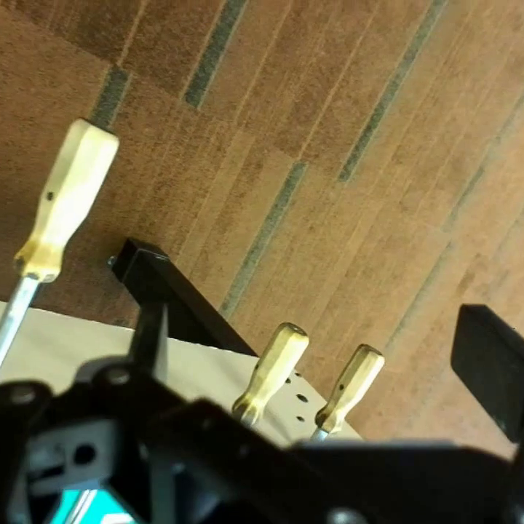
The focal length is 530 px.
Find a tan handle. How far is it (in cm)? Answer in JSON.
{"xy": [54, 213], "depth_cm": 38.9}
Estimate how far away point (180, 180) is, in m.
1.412
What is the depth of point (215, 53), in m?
1.307
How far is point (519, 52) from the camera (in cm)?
179.4
